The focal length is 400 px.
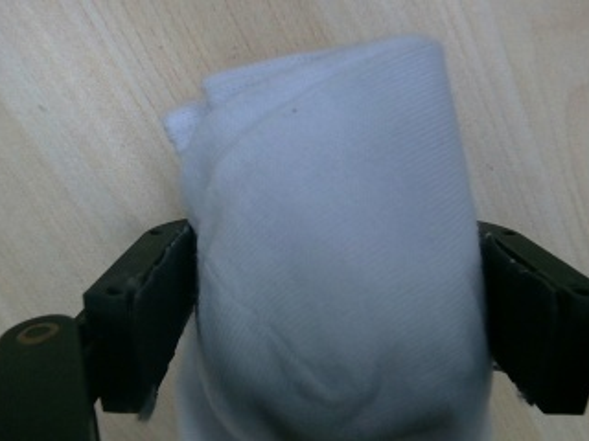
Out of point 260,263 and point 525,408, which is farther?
point 525,408

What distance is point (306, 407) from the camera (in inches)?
3.09

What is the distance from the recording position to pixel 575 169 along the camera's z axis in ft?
0.388

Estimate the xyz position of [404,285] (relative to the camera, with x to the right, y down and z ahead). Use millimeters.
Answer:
(21, 13, 78)

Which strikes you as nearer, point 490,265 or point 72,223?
point 490,265

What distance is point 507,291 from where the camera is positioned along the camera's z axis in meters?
0.078

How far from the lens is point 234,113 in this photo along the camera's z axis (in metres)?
0.081

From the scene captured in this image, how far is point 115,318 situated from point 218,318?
23 millimetres

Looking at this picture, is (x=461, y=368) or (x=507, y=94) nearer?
(x=461, y=368)

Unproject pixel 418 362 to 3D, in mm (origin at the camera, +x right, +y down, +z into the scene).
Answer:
(24, 28, 77)

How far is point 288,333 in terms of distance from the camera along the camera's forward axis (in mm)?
78

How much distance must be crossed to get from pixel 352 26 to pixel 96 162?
7.6 centimetres

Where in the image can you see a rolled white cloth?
(335,248)

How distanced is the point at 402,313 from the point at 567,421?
0.296 ft

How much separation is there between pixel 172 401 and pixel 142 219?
0.166ft

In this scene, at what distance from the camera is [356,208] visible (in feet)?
0.257

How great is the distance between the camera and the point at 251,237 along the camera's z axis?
7.9 centimetres

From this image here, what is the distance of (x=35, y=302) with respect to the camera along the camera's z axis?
10.7 centimetres
